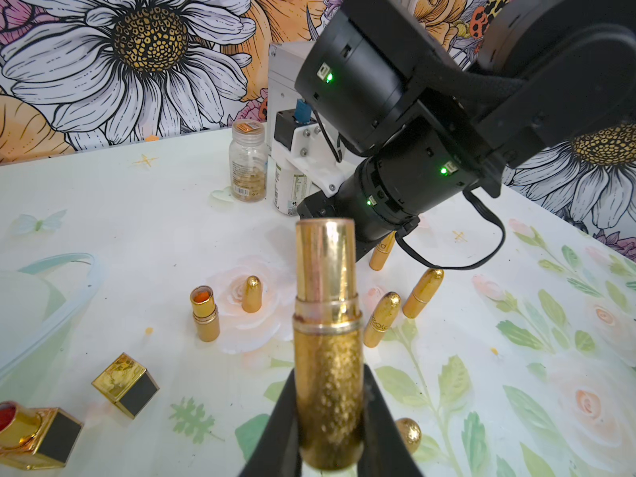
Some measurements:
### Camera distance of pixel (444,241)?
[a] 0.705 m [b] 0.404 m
b

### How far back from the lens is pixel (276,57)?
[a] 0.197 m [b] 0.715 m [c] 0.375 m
c

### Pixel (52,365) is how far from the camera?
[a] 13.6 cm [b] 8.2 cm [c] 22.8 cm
c

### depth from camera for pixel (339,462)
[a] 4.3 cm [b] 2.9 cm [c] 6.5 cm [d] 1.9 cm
c

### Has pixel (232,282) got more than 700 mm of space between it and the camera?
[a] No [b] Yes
a

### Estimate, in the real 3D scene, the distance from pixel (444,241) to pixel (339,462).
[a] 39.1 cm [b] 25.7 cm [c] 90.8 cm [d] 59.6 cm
a

